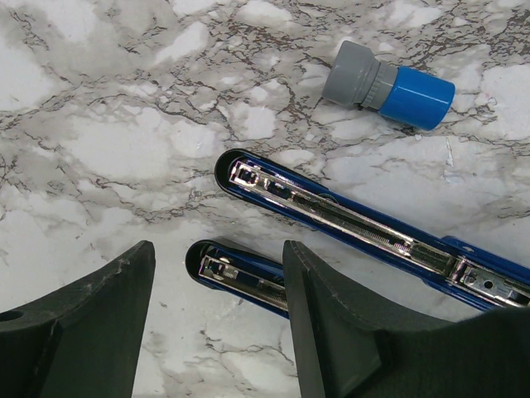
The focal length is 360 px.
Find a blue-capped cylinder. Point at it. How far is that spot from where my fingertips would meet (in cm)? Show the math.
Where the fingertips would meet: pixel (220, 248), depth ≈ 14.9 cm
Blue-capped cylinder: pixel (411, 95), depth ≈ 18.7 cm
Forward = object depth - fingertip depth = 18.7 - 14.9 = 3.8 cm
Right of the fingertips ≈ 9.8 cm
Down from the fingertips ≈ -7.5 cm
Distance = √(forward² + right² + down²) = √(3.8² + 9.8² + (-7.5)²) = 12.9 cm
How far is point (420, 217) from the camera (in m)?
0.214
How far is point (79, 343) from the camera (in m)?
0.075
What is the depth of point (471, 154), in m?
0.206
